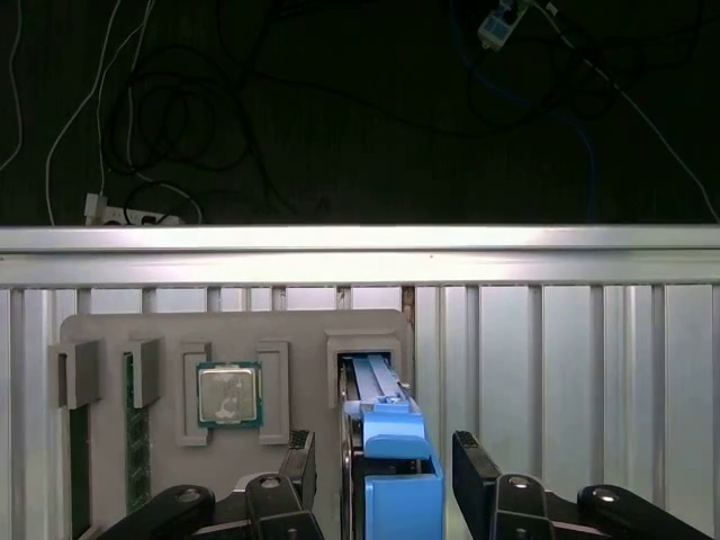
Operator: Suppose the processor is rotated so it points at the disk. Does it then point right or left in the camera's view?
Robot: right
Operator: After the wrist spins the camera half a turn around its viewing axis, where would the disk be relative to the processor: left or right?
Robot: left
Operator: Which of the disk or the processor could the wrist camera touch with a longer straight move?
Robot: the processor
Operator: Does reaching the processor with the camera take a longer move than reaching the disk?
Robot: yes
